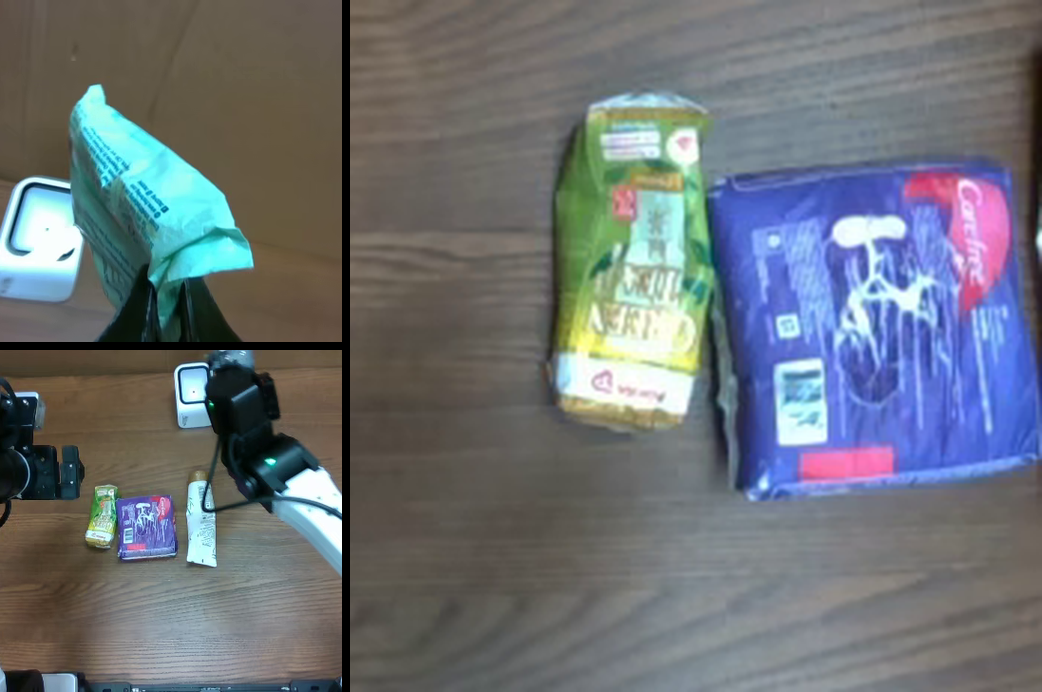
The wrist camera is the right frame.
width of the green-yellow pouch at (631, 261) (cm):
6.6
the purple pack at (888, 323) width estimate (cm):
12.3
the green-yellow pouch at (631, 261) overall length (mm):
134
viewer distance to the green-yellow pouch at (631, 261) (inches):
15.7
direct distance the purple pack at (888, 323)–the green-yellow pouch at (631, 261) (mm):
105
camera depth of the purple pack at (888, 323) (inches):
14.9
